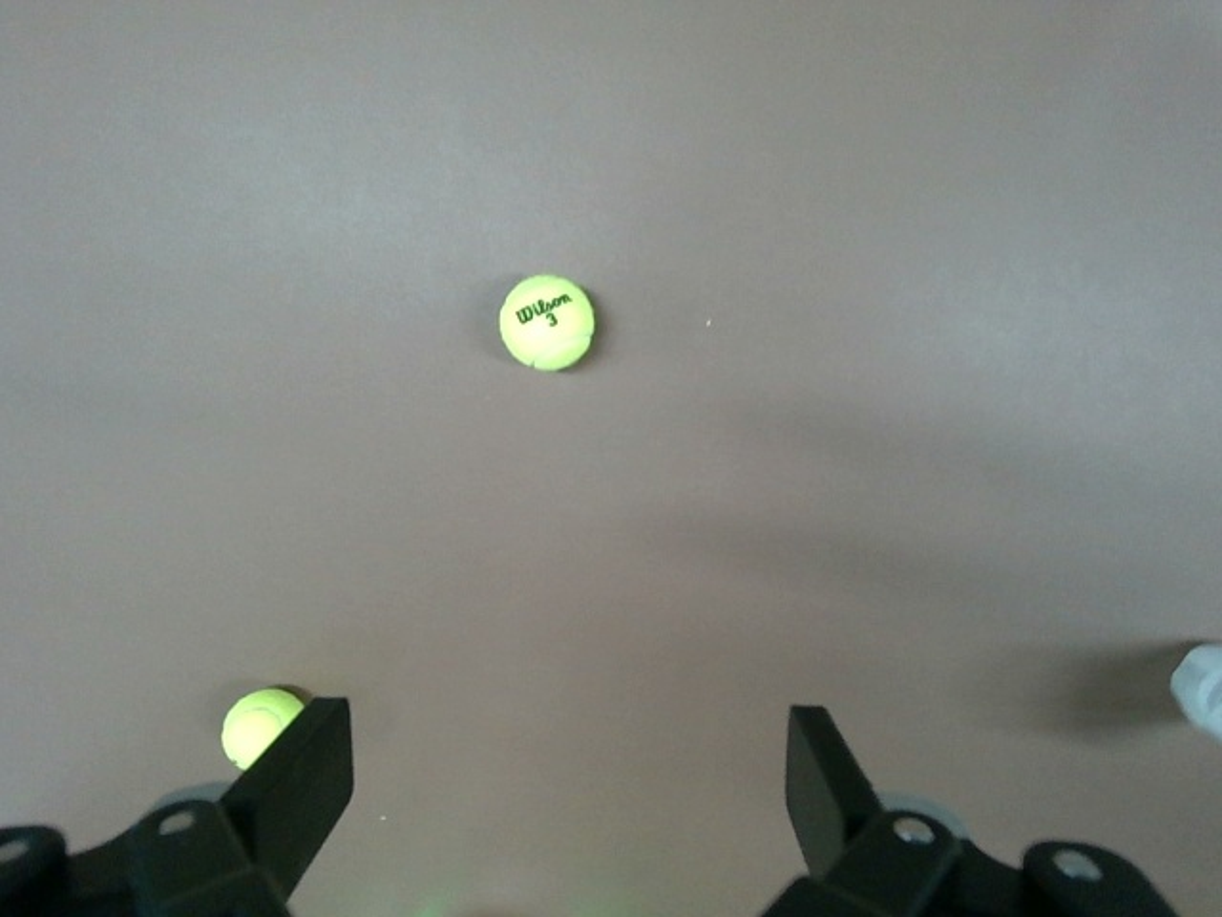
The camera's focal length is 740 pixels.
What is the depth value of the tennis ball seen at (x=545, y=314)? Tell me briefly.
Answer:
Somewhere near 51.9 centimeters.
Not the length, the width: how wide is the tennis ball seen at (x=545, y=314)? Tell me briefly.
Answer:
Around 6.6 centimeters across.
